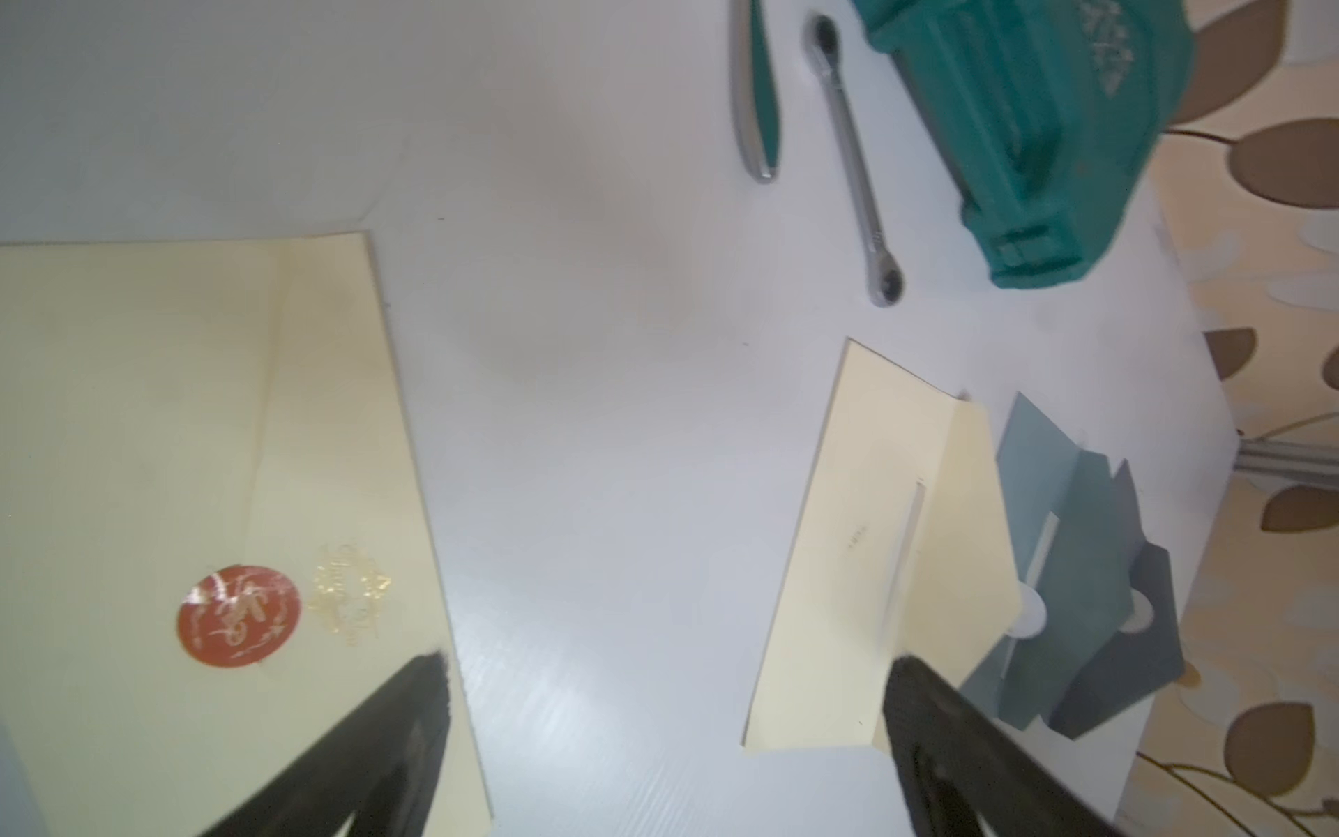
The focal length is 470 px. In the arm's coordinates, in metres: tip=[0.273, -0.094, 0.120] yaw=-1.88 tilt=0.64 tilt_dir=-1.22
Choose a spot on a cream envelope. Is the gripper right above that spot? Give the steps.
Cream envelope: pixel (899, 573)
Spot straight below the gripper: (530, 525)
Gap right in the picture ≈ 0.230 m
Gap up in the picture ≈ -0.063 m
Picture right, in the arm's axes = (cos(yaw), sin(yaw)) = (cos(-1.88), sin(-1.88)) = (-0.304, -0.953)
Picture up, in the arm's axes = (-sin(yaw), cos(yaw)) = (0.953, -0.304)
Move = gap right · picture right + gap up · picture up = 0.230 · (-0.304, -0.953) + (-0.063) · (0.953, -0.304) = (-0.130, -0.200) m
New position = tip + move = (0.273, -0.094) + (-0.130, -0.200) = (0.143, -0.294) m
Length of the move = √((-0.130)² + (-0.200)²) = 0.239 m
Lined up (within 0.02 m)? 0.239 ≥ 0.02, so no
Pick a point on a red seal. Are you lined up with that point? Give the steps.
Red seal: pixel (239, 612)
Spot straight below the gripper: (530, 525)
Gap right in the picture ≈ -0.093 m
Gap up in the picture ≈ -0.015 m
Picture right, in the arm's axes = (cos(yaw), sin(yaw)) = (cos(-1.88), sin(-1.88)) = (-0.304, -0.953)
Picture up, in the arm's axes = (-sin(yaw), cos(yaw)) = (0.953, -0.304)
Move = gap right · picture right + gap up · picture up = -0.093 · (-0.304, -0.953) + (-0.015) · (0.953, -0.304) = (0.014, 0.093) m
New position = tip + move = (0.273, -0.094) + (0.014, 0.093) = (0.287, -0.001) m
Length of the move = √(0.014² + 0.093²) = 0.094 m
Lined up (within 0.02 m)? 0.094 ≥ 0.02, so no
